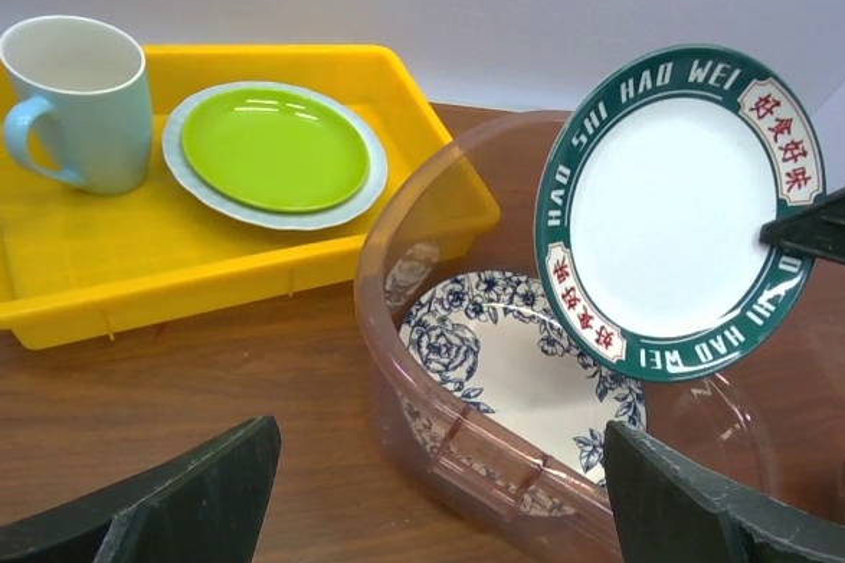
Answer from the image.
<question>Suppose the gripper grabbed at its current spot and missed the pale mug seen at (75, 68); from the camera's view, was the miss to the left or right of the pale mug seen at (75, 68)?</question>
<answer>right</answer>
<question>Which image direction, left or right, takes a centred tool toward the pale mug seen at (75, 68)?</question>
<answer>left</answer>
